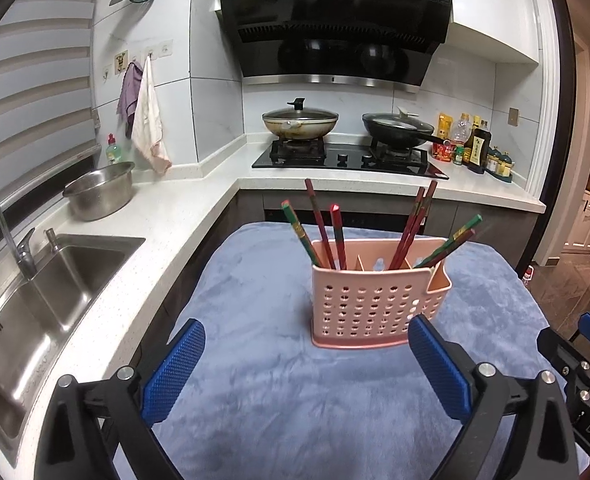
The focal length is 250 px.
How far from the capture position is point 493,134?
105.5cm

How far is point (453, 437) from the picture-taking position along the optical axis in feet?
0.628

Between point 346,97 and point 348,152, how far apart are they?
13.52 inches

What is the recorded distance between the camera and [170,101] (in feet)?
2.231

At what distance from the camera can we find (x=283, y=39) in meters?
0.857

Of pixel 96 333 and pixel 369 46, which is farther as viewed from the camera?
pixel 369 46

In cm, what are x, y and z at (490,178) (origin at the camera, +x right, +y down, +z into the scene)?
(96.0, -31.2, 94.5)

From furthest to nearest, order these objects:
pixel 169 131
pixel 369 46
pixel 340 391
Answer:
pixel 369 46 → pixel 169 131 → pixel 340 391

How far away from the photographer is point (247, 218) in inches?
35.61

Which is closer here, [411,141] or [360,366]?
[360,366]

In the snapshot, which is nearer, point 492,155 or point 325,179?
point 325,179

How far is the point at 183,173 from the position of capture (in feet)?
2.662

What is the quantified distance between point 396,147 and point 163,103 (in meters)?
0.920

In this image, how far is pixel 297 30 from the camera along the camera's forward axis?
30.83 inches

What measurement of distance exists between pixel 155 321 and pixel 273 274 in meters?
0.243

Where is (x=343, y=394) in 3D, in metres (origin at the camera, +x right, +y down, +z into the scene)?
(0.060, 0.194, 0.271)

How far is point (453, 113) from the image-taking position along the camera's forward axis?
3.563 feet

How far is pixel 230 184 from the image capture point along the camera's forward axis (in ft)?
2.487

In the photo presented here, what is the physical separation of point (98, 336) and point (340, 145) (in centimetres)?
123.2

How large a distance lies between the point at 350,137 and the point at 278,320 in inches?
44.68

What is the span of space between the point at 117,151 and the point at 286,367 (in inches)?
37.27

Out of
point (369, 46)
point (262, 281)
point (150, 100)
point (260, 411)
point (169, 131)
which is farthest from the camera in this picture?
point (369, 46)

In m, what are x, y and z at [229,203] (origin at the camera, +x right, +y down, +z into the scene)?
(-0.203, -0.111, 0.757)
